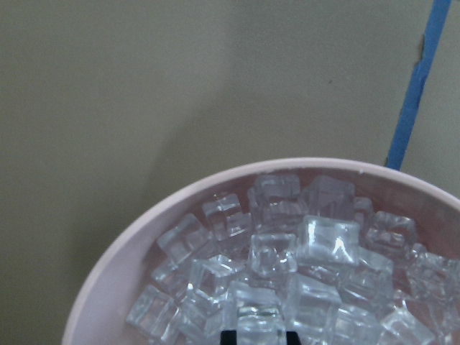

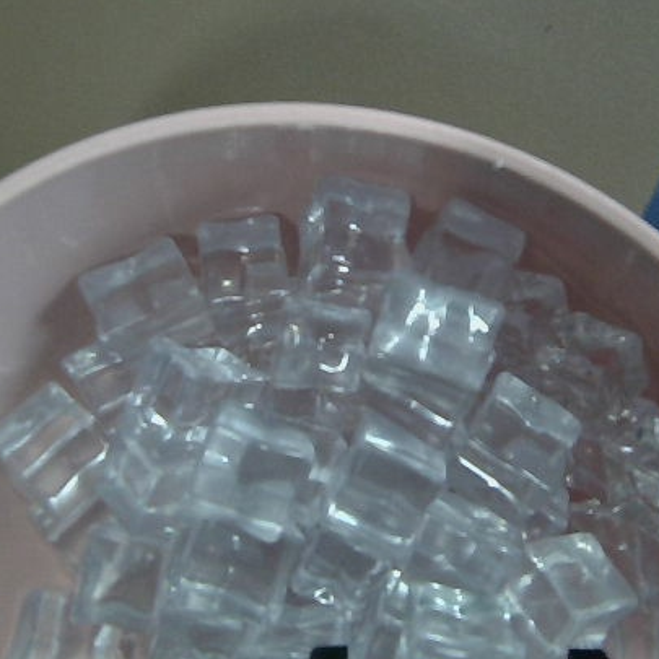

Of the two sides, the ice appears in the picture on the left.
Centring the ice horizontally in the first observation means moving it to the left.
